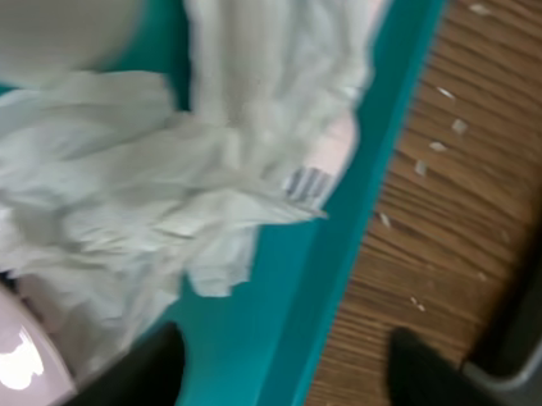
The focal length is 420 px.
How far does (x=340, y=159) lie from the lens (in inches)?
6.84

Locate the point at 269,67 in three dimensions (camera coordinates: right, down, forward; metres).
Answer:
(0.000, -0.043, 0.131)

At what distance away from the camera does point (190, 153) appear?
14.1 cm

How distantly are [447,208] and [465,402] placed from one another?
162mm

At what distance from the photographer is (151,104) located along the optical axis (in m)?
0.14

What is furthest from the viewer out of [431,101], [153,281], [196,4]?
[431,101]

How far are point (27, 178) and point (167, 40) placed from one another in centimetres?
7.1

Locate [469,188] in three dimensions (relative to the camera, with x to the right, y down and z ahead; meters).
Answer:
(0.101, -0.007, 0.208)

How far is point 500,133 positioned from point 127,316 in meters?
0.19

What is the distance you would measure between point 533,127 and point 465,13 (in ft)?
0.23

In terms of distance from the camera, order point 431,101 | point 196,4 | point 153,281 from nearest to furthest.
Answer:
point 196,4, point 153,281, point 431,101

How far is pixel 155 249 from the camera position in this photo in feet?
0.49

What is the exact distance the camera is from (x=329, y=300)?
183mm

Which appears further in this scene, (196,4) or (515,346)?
(515,346)

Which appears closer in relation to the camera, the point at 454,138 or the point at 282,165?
the point at 282,165

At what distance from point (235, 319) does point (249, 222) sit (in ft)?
0.20

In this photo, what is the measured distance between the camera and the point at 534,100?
20.6cm

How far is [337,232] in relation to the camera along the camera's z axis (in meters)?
0.18

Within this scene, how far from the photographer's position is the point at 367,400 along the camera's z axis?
0.726ft

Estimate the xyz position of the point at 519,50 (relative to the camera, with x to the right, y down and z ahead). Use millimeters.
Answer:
(123, -75, 197)

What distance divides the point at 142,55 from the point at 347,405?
0.20m

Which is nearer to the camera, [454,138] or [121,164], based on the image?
[121,164]

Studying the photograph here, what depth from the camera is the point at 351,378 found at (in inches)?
8.50
